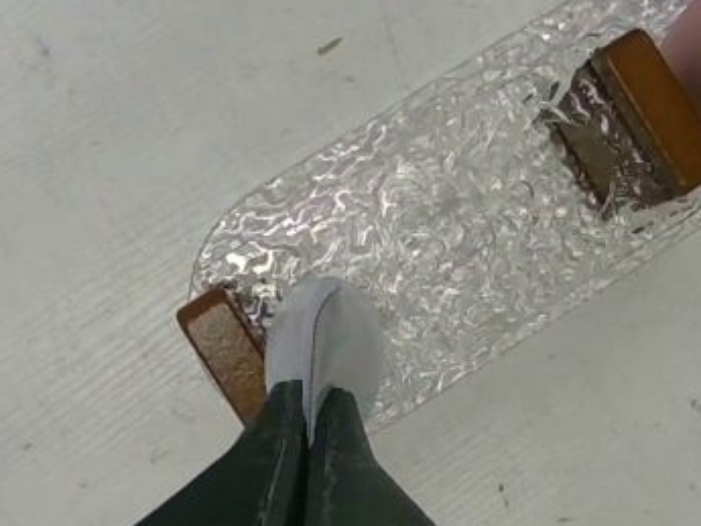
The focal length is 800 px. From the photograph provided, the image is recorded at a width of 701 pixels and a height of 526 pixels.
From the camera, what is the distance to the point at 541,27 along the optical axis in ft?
1.200

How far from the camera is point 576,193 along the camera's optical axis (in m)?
0.355

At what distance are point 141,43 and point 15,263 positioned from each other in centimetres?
11.0

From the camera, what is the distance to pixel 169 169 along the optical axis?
0.351m

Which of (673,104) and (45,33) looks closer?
(673,104)

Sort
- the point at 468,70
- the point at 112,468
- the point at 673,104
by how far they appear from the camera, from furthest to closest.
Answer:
the point at 468,70 → the point at 112,468 → the point at 673,104

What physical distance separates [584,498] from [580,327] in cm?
7.6

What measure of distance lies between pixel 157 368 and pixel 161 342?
1.2cm

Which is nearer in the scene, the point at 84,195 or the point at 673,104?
the point at 673,104

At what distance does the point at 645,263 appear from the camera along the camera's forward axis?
14.16 inches

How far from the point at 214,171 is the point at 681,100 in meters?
0.189

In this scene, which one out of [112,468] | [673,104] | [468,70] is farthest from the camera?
[468,70]

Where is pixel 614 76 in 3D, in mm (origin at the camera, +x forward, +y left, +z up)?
(281, -91, 64)

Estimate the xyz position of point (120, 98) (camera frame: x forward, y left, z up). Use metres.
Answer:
(0.353, 0.100, 0.072)

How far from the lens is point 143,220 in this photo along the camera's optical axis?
349 millimetres

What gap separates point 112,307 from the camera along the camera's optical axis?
345mm

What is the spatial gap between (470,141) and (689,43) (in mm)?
97

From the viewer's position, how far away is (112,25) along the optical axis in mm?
355

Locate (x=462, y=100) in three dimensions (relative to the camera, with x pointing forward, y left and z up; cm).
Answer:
(36.0, -4.9, 7.2)

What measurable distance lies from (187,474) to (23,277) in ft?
0.365

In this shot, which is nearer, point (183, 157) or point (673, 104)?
point (673, 104)

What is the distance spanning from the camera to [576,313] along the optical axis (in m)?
0.357

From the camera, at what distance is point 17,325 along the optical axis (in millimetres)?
342
